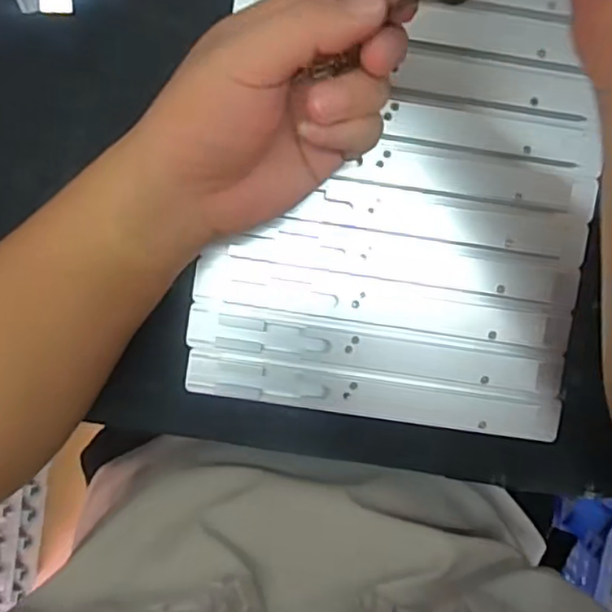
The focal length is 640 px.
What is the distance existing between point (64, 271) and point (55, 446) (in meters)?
0.110

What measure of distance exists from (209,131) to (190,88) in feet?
0.062

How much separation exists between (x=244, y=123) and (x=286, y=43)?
36mm

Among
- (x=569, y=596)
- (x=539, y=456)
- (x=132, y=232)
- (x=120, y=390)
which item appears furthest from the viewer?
(x=120, y=390)

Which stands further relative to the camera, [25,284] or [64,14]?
[64,14]

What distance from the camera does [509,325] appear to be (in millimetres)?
358

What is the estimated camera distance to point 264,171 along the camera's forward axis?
11.60 inches

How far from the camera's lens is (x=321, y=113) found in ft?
0.867

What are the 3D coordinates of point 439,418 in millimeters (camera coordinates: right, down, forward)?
(76, 64, 363)

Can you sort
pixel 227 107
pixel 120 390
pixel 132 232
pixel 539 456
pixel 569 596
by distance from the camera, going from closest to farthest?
pixel 227 107 < pixel 132 232 < pixel 569 596 < pixel 539 456 < pixel 120 390

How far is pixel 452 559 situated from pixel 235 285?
195 millimetres

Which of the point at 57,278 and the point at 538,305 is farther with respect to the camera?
the point at 538,305

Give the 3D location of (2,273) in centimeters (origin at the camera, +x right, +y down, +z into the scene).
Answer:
(-13.6, -1.4, 28.5)

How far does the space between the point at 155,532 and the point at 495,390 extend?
0.671ft

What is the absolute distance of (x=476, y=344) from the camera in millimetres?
359

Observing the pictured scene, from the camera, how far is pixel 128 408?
44.1 centimetres

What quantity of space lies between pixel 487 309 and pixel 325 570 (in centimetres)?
16.6

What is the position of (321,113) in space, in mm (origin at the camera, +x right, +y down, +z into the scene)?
(6, -80, 264)

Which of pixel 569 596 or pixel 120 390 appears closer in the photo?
pixel 569 596

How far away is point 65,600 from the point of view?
334 mm

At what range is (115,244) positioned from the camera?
28.8 centimetres

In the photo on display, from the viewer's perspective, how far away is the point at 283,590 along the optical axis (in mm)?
327

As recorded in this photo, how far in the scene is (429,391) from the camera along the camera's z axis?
36.2 centimetres
